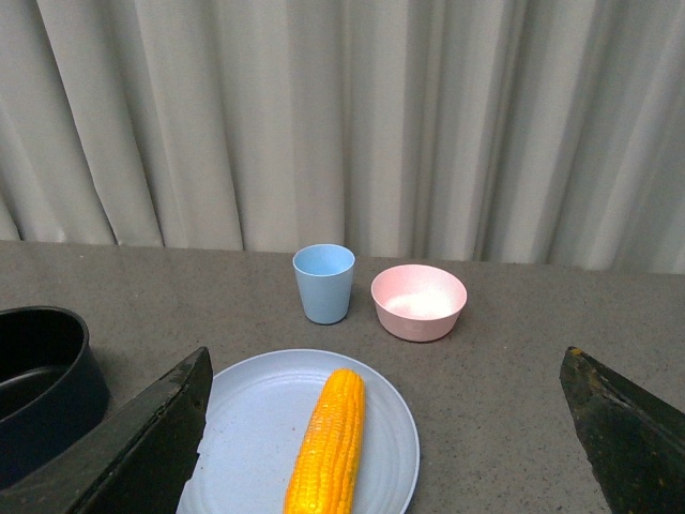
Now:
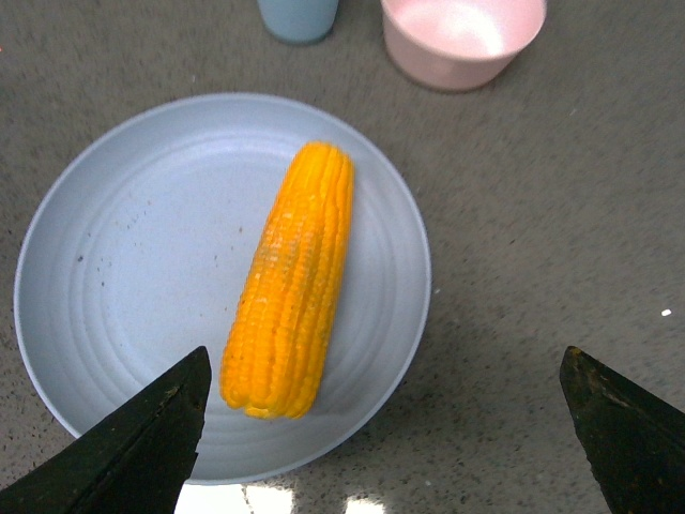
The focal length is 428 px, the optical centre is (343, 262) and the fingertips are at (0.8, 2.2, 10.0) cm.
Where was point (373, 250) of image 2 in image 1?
[381, 437]
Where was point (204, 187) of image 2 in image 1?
[270, 406]
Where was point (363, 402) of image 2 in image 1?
out of view
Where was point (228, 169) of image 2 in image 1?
[285, 394]
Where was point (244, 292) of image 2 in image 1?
[299, 452]
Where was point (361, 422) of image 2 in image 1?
out of view
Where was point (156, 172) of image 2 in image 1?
[240, 399]
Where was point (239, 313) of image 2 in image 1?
[296, 463]
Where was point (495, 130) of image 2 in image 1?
[455, 361]
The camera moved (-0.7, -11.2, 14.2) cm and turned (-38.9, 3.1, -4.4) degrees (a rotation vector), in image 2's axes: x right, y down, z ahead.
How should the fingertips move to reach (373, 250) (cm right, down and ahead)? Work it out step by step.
Same point in image 1: (381, 437)
Lens distortion: small
With the camera's turn undone = (381, 437) rotated by (38.9, -3.1, 4.4) degrees = (354, 135)
Disparity in y = 135 − 250 = -115 px
Pixels from centre = 135 − 262 = -127 px
Depth = (focal length × move down − pixels from centre × move ahead) / disparity = (428 × (-11.2) − (-127) × 14.2) / (-115) = (-4793.6 − (-1803.4)) / (-115) = -2990.2 / (-115) = 26.0 cm
Right of the camera = (x − centre x) × depth / focal length = (373 − 343) × 26.0 / 428 = 1.8 cm
Down from the camera = (y − centre y) × depth / focal length = (250 − 262) × 26.0 / 428 = -0.7 cm
Offset = (right, down, depth) − fingertips = (1.8, -0.7, 26.0) − (0.8, 2.2, 10.0) = (1.0, -2.9, 16.0) cm
Between the fingers? no
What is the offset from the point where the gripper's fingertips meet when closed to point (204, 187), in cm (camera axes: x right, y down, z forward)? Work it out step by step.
Same point in image 1: (270, 406)
Lens distortion: small
With the camera's turn undone = (270, 406) rotated by (38.9, -3.1, 4.4) degrees = (244, 96)
Disparity in y = 96 − 187 = -91 px
Pixels from centre = 96 − 262 = -166 px
Depth = (focal length × move down − pixels from centre × move ahead) / disparity = (428 × (-11.2) − (-166) × 14.2) / (-91) = (-4793.6 − (-2357.2)) / (-91) = -2436.4 / (-91) = 26.8 cm
Right of the camera = (x − centre x) × depth / focal length = (204 − 343) × 26.8 / 428 = -8.7 cm
Down from the camera = (y − centre y) × depth / focal length = (187 − 262) × 26.8 / 428 = -4.7 cm
Offset = (right, down, depth) − fingertips = (-8.7, -4.7, 26.8) − (0.8, 2.2, 10.0) = (-9.5, -6.9, 16.8) cm
Between the fingers? no
